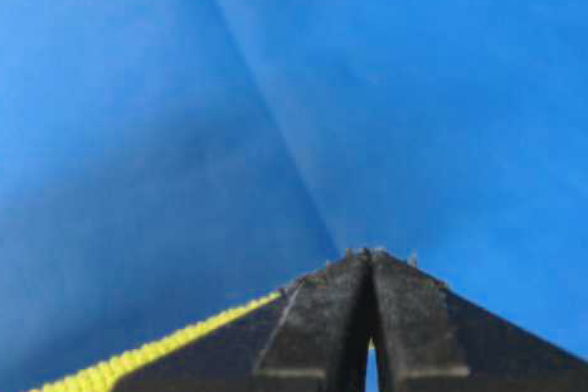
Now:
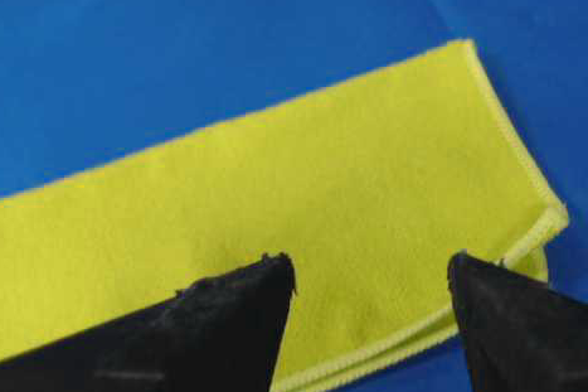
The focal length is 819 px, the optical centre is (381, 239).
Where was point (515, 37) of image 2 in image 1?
[319, 82]
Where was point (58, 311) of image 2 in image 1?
out of view
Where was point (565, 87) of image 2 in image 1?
[375, 154]
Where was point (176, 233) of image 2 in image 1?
out of view
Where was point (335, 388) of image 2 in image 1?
out of view
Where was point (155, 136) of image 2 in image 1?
out of view
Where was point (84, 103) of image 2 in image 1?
out of view
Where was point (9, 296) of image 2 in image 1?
out of view
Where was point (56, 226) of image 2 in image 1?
out of view
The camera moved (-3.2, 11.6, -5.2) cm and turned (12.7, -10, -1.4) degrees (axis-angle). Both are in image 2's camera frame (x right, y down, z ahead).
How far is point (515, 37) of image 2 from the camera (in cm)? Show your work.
In image 1: (319, 82)
Lens distortion: small
Corrected for the turn = (319, 82) rotated by (-12.7, 10, 1.4) degrees = (464, 266)
Disparity in y = 266 − 37 = 229 px
Pixels from centre = 266 − 239 = 27 px
Depth = (focal length × move down − pixels from centre × move ahead) ÷ disparity = (819 × 11.6 − 27 × (-5.2)) ÷ 229 = (9500.4 − (-140.4)) ÷ 229 = 9640.8 ÷ 229 = 42.1 cm
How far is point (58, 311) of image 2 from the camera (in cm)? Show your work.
In image 1: out of view, so can't triangulate
Depth by eye ≈ 34.8 cm
